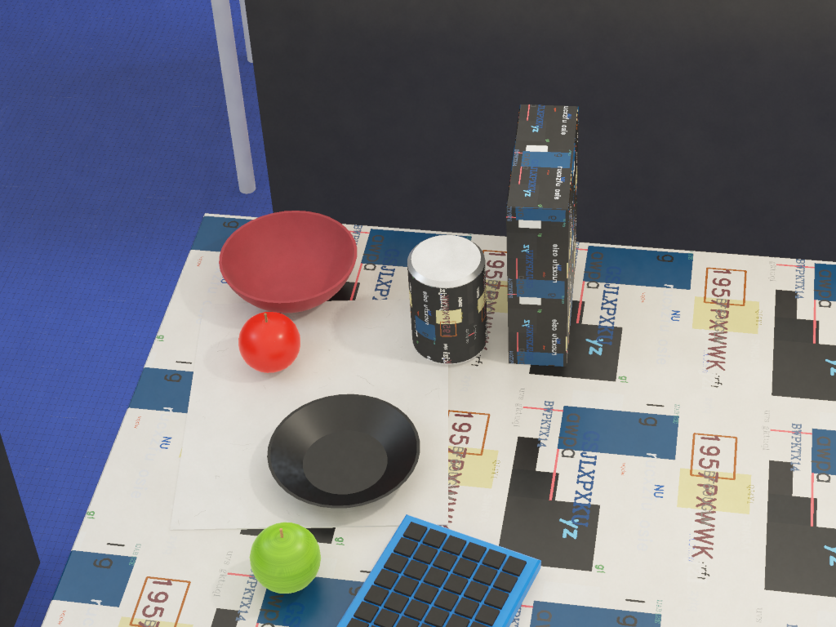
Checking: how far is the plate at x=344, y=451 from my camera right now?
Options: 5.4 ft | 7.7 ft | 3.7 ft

5.4 ft

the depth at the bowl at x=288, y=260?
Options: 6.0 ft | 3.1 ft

6.0 ft

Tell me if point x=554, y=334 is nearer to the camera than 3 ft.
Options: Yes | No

No

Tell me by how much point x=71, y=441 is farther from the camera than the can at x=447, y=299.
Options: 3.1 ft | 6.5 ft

3.1 ft

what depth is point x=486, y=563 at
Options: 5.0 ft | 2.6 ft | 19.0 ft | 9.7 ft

5.0 ft

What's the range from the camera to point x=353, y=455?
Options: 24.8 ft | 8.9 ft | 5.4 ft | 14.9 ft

5.4 ft

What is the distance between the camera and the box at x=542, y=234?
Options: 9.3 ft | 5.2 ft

5.2 ft

